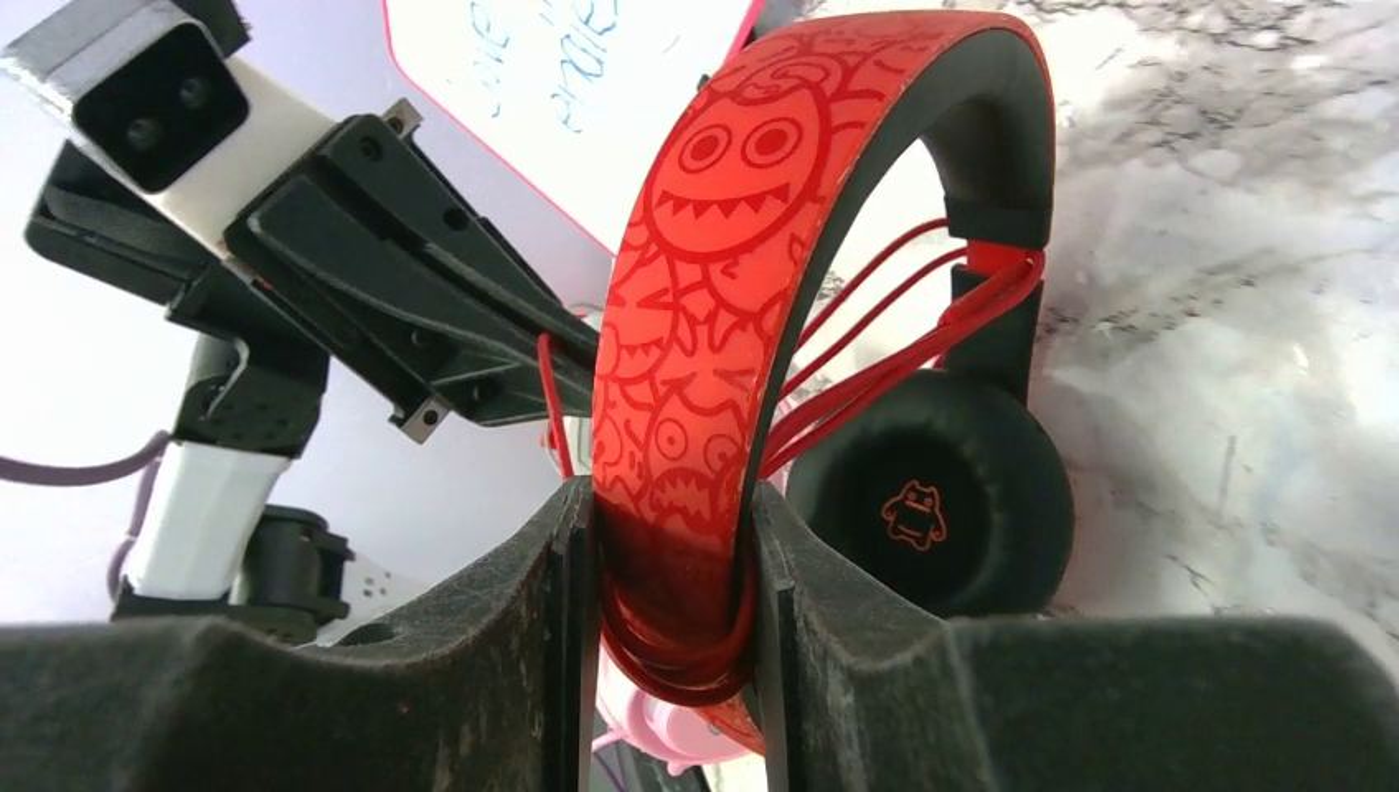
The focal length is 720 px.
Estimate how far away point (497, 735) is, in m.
0.072
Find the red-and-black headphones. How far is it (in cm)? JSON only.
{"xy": [847, 86], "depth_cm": 11.6}
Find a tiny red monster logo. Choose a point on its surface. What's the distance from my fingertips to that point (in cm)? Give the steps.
Where the fingertips would meet: pixel (677, 491), depth ≈ 14.9 cm
Tiny red monster logo: pixel (911, 510), depth ≈ 20.6 cm
Forward = object depth - fingertip depth = 20.6 - 14.9 = 5.7 cm
Right of the fingertips ≈ 6.5 cm
Down from the fingertips ≈ 1.3 cm
Straight-line distance = sqrt(forward^2 + right^2 + down^2) = sqrt(5.7^2 + 6.5^2 + 1.3^2) = 8.7 cm
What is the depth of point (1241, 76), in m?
0.176
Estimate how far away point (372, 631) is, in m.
0.073
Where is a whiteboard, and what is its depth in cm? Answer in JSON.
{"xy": [561, 75], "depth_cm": 53.2}
